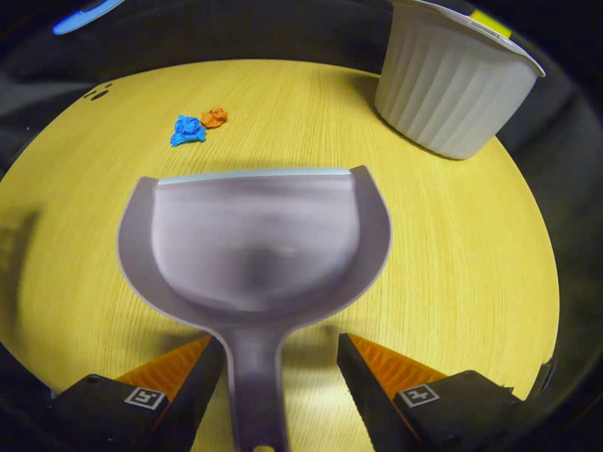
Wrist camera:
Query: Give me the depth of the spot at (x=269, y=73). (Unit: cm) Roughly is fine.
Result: Approx. 36 cm
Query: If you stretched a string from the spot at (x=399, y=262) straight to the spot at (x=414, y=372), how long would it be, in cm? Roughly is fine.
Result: Approx. 12 cm
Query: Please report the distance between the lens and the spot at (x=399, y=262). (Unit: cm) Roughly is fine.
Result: Approx. 19 cm
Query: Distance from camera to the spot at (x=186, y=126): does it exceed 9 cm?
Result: Yes
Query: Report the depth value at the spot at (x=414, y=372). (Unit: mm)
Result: Approx. 86 mm
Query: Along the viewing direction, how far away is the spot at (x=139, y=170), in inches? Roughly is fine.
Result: Approx. 8 in
